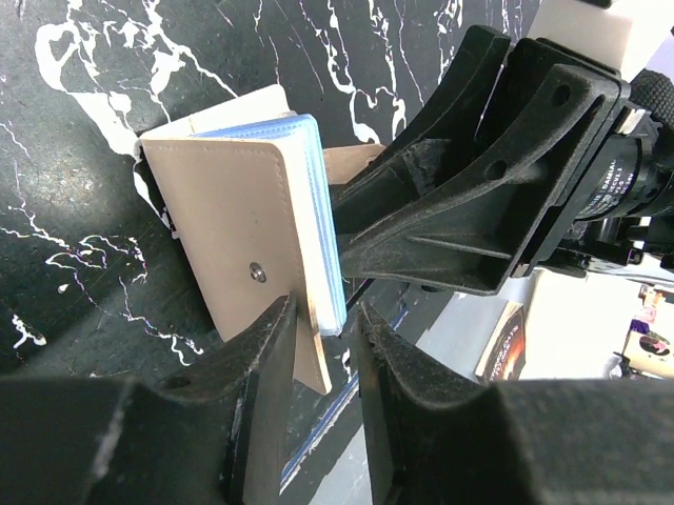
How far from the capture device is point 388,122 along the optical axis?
297mm

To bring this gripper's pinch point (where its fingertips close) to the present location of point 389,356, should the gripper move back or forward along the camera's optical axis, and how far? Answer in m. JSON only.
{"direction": "back", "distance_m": 0.057}

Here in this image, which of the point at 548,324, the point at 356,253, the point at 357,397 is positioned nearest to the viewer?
the point at 356,253

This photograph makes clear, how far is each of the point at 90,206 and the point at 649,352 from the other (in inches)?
119.36

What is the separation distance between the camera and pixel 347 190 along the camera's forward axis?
0.661 ft

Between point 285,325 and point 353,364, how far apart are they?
232 mm

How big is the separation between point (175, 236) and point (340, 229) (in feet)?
0.260

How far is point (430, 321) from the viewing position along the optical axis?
17.27 inches

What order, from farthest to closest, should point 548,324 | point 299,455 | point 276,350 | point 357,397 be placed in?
point 548,324
point 357,397
point 299,455
point 276,350

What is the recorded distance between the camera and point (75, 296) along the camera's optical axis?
6.22 inches

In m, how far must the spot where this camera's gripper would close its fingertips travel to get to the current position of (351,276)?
0.040

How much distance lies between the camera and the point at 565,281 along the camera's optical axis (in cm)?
74.4

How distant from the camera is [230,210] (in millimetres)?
148

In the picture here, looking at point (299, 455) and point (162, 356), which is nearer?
point (162, 356)

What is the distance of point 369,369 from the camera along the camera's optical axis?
0.329 ft

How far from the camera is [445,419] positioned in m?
0.044

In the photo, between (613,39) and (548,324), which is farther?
(548,324)

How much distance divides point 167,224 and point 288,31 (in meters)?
0.116

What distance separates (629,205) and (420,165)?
10.6cm

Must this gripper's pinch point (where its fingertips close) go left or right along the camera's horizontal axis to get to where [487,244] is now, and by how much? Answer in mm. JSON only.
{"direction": "right", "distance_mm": 73}

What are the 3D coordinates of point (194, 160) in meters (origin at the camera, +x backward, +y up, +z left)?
(-0.145, 0.033, 0.048)

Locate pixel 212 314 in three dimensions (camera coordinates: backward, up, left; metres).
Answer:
(-0.203, -0.029, 0.058)

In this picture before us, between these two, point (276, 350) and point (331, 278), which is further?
point (331, 278)

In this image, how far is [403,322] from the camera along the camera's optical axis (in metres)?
0.388

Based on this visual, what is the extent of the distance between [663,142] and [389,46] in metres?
0.170

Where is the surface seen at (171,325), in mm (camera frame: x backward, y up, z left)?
(-194, -33, 75)

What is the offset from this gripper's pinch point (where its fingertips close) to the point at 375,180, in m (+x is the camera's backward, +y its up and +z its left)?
(-0.051, 0.055, -0.024)
